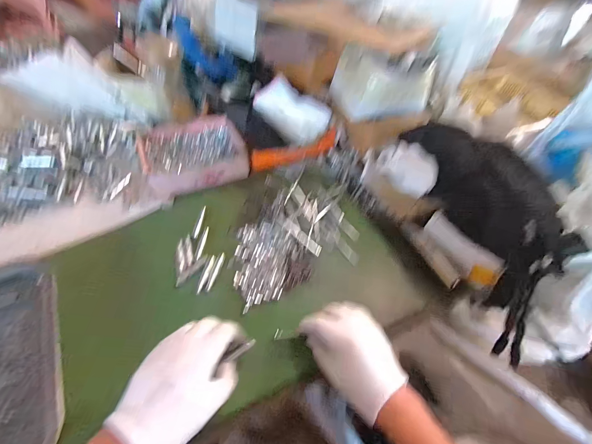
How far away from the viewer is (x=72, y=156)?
1.627 ft

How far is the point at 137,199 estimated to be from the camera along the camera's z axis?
473 millimetres

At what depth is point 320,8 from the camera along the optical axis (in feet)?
1.643

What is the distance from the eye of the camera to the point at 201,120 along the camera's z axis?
0.560 m

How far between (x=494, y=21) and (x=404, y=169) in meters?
1.137

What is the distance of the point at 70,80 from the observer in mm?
526

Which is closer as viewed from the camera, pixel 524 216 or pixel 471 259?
pixel 524 216

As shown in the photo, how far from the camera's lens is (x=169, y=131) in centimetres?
54.1

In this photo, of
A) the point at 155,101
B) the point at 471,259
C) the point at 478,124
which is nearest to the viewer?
the point at 471,259

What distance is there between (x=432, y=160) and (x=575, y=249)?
229 millimetres

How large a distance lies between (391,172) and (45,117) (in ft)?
2.120

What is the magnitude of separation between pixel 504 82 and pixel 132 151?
1.655 m

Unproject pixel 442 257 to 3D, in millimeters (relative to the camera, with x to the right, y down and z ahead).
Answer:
(231, 57, 427)

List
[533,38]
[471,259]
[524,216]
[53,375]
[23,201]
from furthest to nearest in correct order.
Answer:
[533,38], [23,201], [471,259], [524,216], [53,375]

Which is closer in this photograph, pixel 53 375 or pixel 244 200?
pixel 53 375

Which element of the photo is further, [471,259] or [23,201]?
[23,201]

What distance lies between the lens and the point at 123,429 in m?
0.212

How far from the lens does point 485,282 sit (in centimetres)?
39.5

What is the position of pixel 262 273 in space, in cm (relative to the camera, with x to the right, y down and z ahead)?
(-5.0, 7.7, 40.5)

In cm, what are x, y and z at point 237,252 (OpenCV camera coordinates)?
(-9.1, 4.8, 42.3)

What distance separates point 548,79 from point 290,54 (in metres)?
1.831

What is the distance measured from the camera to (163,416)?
0.222m

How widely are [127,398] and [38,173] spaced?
440 millimetres
